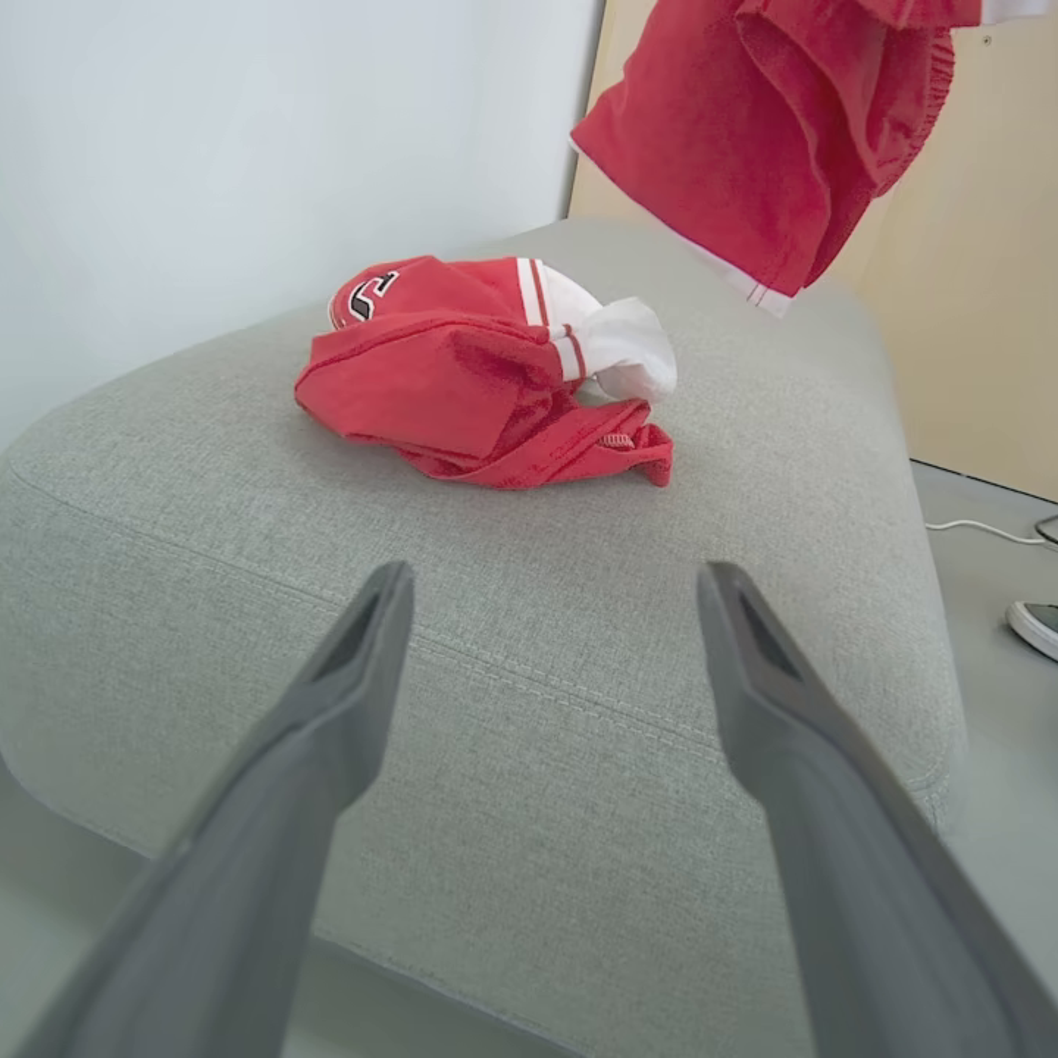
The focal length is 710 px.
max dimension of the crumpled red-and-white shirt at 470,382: 20 cm
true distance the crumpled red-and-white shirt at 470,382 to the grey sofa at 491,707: 15 cm
